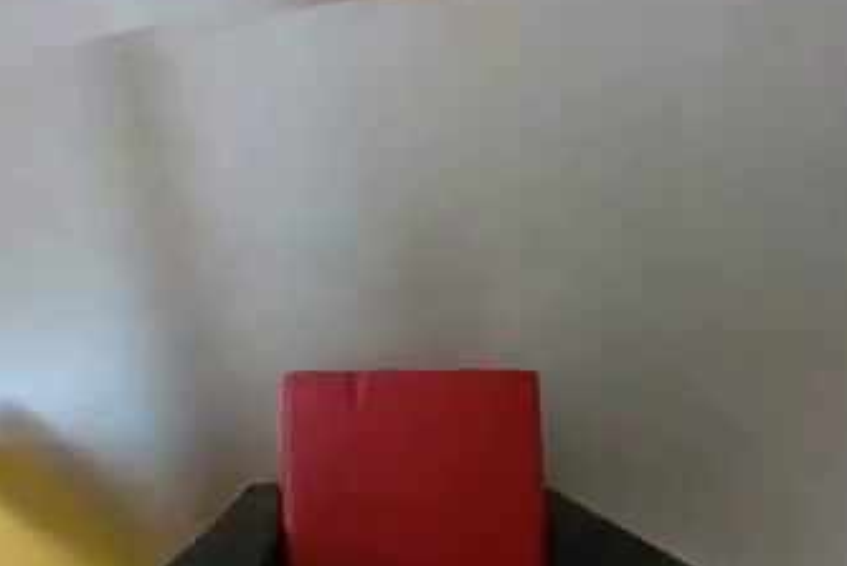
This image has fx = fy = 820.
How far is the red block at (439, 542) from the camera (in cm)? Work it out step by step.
Actual size ≈ 2.8 cm
Endpoints: (288, 547), (544, 540)
Size in pixels = sqrt((544 - 288)^2 + (547 - 540)^2) = 256 px
Distance from the camera = focal length * actual size / size in pixels = 820 * 2.8 / 256 = 9.0 cm
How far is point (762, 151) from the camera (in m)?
0.116
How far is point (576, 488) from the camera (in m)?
0.115
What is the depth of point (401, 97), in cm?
11.3
